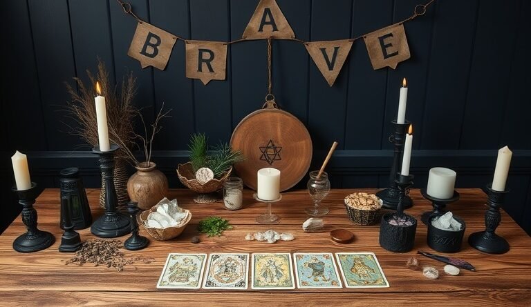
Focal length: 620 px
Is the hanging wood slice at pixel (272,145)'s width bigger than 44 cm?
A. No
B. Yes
A
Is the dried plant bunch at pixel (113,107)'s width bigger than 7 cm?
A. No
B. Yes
B
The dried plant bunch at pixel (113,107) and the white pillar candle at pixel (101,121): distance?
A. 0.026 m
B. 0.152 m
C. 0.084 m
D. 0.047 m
B
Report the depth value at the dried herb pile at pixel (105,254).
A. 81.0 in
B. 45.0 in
B
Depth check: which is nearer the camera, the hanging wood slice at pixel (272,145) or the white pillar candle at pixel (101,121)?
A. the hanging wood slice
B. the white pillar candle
B
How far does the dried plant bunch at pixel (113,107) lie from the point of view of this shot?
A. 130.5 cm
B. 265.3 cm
A
